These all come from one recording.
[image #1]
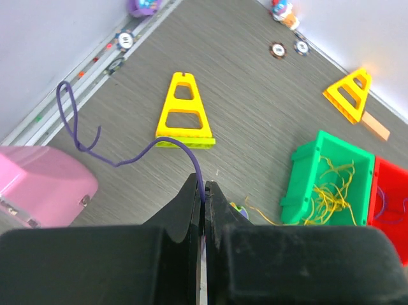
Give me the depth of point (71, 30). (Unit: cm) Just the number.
42
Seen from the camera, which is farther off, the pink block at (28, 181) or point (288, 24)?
point (288, 24)
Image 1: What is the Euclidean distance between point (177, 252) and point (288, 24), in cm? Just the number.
65
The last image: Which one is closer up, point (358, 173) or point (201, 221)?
point (201, 221)
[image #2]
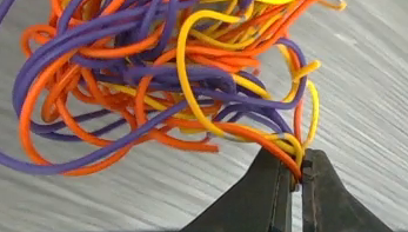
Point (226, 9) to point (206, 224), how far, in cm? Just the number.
6
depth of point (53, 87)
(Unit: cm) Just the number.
13
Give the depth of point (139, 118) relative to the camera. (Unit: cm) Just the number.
12
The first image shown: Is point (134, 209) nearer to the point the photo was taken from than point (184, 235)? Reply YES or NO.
NO
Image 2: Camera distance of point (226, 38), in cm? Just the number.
13
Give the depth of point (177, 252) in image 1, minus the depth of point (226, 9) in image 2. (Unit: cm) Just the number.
-9
